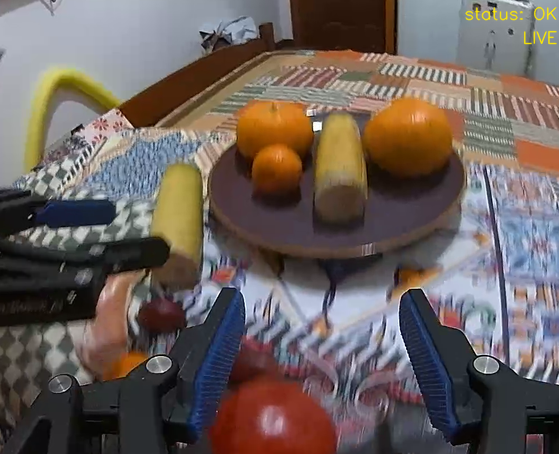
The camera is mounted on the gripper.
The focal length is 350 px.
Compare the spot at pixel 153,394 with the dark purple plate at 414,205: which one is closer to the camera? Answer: spot at pixel 153,394
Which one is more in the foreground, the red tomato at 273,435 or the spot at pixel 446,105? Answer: red tomato at 273,435
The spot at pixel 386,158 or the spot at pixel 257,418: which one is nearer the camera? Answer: spot at pixel 257,418
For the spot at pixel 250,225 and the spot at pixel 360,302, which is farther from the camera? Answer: spot at pixel 250,225
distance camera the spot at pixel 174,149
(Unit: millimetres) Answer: 371
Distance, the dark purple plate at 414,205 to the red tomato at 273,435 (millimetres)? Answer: 177
